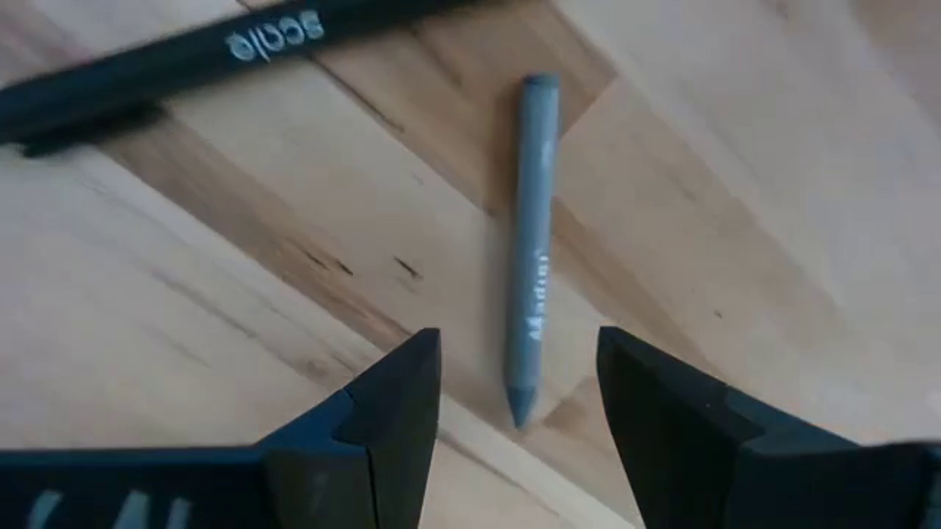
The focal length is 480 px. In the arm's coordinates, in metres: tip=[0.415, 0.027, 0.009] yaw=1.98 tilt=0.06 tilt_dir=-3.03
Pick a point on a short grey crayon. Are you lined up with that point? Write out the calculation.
Short grey crayon: pixel (527, 250)
Where the gripper would land: (521, 327)
Error right in the image ~ 0.001 m
Error up in the image ~ 0.019 m
Image right, in the arm's axes = (cos(yaw), sin(yaw)) = (cos(1.98), sin(1.98)) = (-0.398, 0.917)
Image up, in the arm's axes = (-sin(yaw), cos(yaw)) = (-0.917, -0.398)
Move = error right * image right + error up * image up = 0.001 * (-0.398, 0.917) + 0.019 * (-0.917, -0.398) = (-0.018, -0.007) m
New position = tip + move = (0.415, 0.027) + (-0.018, -0.007) = (0.397, 0.020) m
Length of the move = sqrt((-0.018)**2 + (-0.007)**2) = 0.019 m
Lined up (within 0.02 m)? 0.019 < 0.02, so yes
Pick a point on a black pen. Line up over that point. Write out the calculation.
Black pen: pixel (221, 56)
Where the gripper would land: (521, 327)
Error right in the image ~ -0.062 m
Error up in the image ~ 0.062 m
Image right, in the arm's axes = (cos(yaw), sin(yaw)) = (cos(1.98), sin(1.98)) = (-0.398, 0.917)
Image up, in the arm's axes = (-sin(yaw), cos(yaw)) = (-0.917, -0.398)
Move = error right * image right + error up * image up = -0.062 * (-0.398, 0.917) + 0.062 * (-0.917, -0.398) = (-0.032, -0.082) m
New position = tip + move = (0.415, 0.027) + (-0.032, -0.082) = (0.383, -0.055) m
Length of the move = sqrt((-0.032)**2 + (-0.082)**2) = 0.088 m
Lined up to begin with (within 0.02 m)? 0.088 >= 0.02, so no
